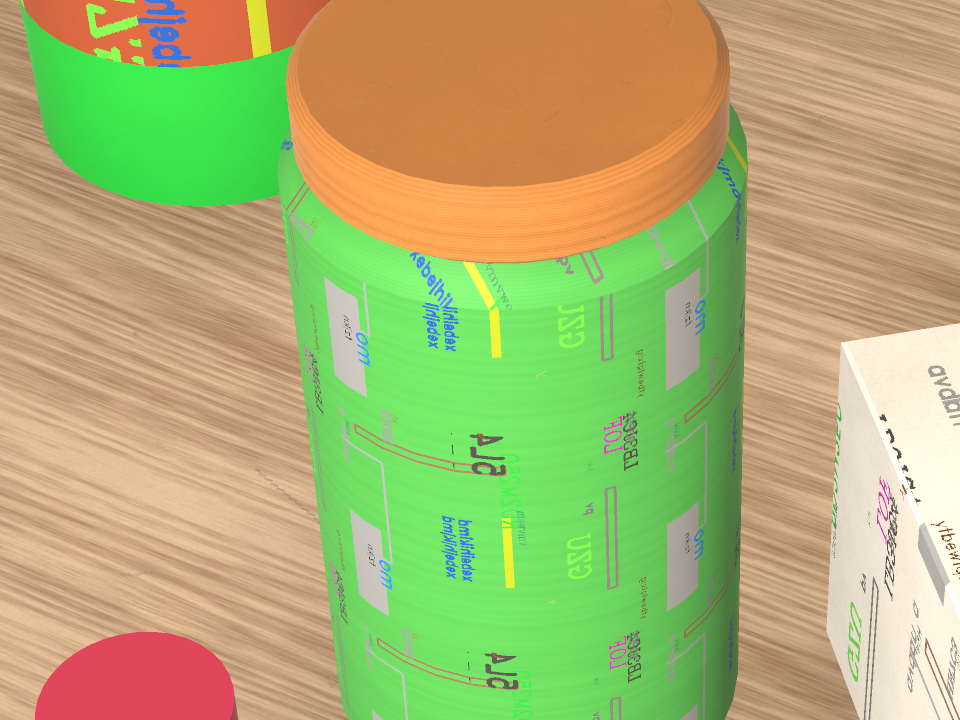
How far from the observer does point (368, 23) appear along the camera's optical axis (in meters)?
0.456

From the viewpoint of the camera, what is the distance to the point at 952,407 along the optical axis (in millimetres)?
487

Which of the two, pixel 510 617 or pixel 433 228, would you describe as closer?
pixel 433 228

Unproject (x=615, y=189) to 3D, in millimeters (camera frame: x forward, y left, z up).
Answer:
(426, -20, 26)

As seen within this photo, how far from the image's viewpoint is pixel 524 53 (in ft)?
1.468

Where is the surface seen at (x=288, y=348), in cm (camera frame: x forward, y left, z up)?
(62.3, 4.2, 0.3)

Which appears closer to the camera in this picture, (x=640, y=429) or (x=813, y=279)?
(x=640, y=429)

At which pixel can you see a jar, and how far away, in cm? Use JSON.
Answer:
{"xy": [522, 353], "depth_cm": 43.8}

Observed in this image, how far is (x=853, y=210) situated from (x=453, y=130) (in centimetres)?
23.3

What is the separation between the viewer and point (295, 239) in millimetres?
452

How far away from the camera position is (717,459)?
1.571ft

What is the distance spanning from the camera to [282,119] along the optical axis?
0.650m

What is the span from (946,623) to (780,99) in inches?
9.65

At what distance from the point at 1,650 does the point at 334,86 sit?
169mm

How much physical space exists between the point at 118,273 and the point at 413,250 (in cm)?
22.4

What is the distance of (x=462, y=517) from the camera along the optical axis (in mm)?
464

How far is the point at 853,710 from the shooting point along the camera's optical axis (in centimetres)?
53.8

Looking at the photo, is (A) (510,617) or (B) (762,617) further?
(B) (762,617)
